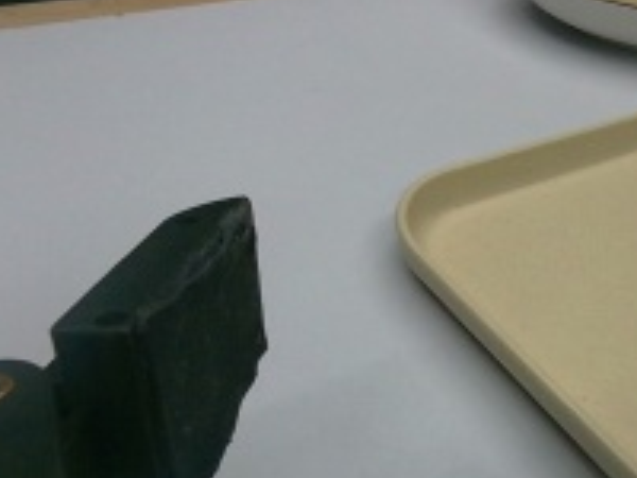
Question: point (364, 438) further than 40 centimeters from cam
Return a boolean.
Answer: false

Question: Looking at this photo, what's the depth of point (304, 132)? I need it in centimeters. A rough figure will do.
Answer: ~28 centimeters

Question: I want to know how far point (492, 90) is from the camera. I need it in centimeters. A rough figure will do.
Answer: ~31 centimeters

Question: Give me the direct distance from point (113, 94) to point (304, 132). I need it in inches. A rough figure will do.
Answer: ~3 inches

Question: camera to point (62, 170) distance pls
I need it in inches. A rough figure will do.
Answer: ~10 inches

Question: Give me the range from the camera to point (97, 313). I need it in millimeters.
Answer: ~77 millimeters

